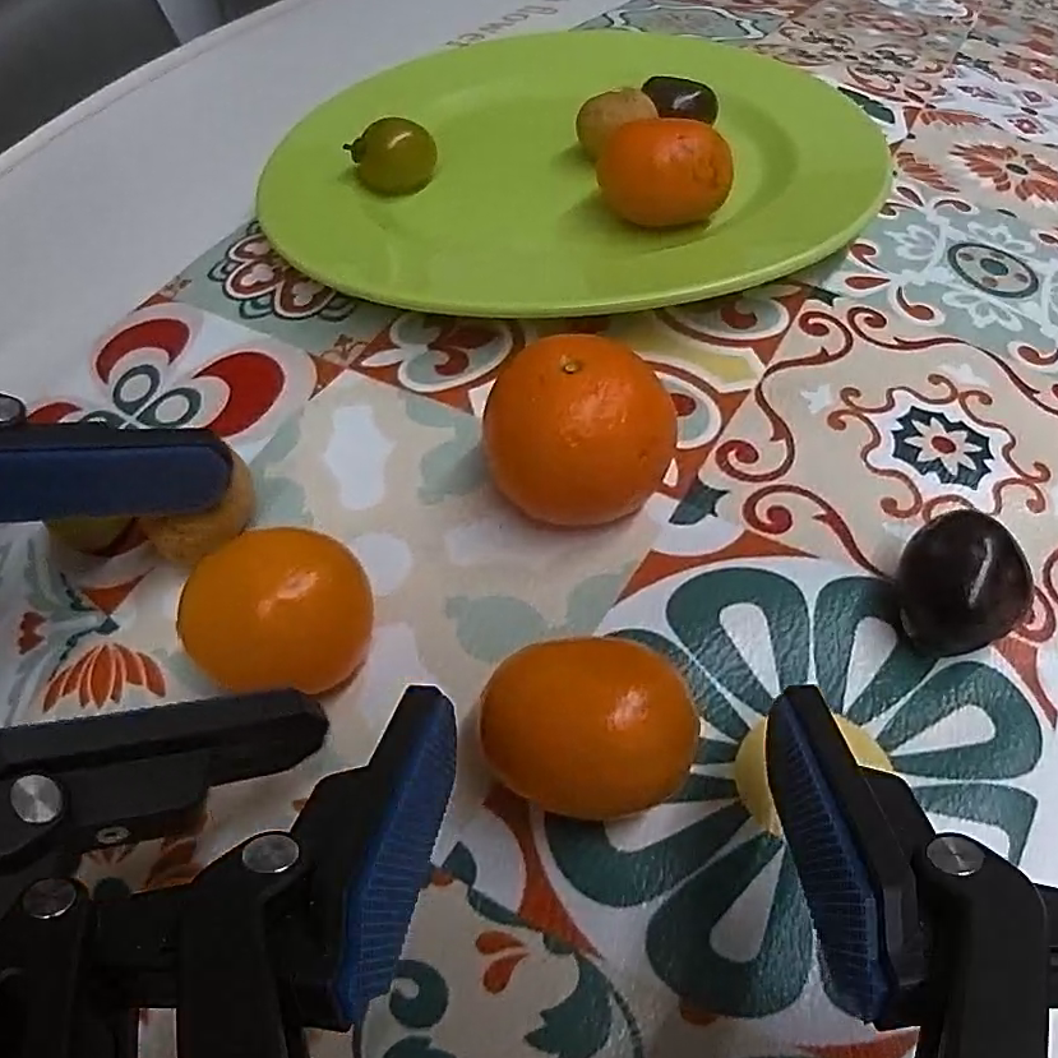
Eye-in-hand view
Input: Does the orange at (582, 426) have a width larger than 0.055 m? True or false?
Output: false
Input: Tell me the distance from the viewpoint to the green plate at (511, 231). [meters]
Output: ~0.236 m
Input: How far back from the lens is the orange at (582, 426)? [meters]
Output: ~0.148 m
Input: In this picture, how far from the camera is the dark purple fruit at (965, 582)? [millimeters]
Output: ~134 mm
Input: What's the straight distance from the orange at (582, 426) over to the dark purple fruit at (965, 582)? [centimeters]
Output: ~7.8 cm
